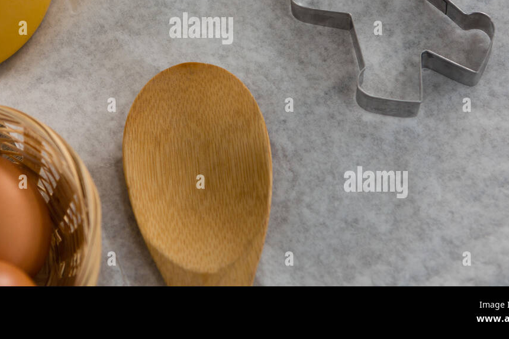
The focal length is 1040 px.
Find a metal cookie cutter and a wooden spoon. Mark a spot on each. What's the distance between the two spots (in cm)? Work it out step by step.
Metal cookie cutter: pixel (348, 21), depth: about 45.5 cm
Wooden spoon: pixel (200, 174), depth: about 42.7 cm
Gap in the image plane: about 9.1 cm
Depth gap = 45.5 - 42.7 = 2.8 cm
Straight-line distance = sqrt(gap in the image plane^2 + depth gap^2) = sqrt(9.1^2 + 2.8^2) = 9.5 cm
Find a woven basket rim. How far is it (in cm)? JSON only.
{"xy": [29, 125], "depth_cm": 39.0}
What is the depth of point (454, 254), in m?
0.420
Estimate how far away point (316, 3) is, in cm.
46.5
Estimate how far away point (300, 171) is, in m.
0.435
